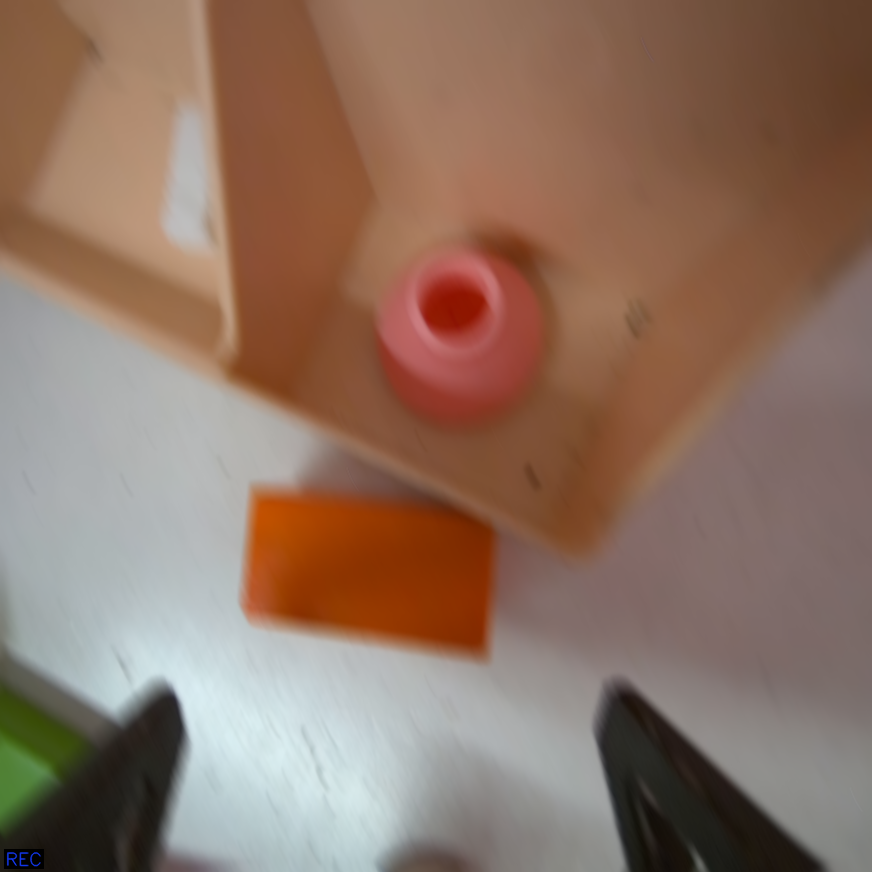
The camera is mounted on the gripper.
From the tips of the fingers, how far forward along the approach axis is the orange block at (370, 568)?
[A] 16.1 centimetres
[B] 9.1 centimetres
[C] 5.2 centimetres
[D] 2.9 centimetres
D
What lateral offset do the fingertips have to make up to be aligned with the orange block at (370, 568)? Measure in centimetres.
0.8 centimetres left.
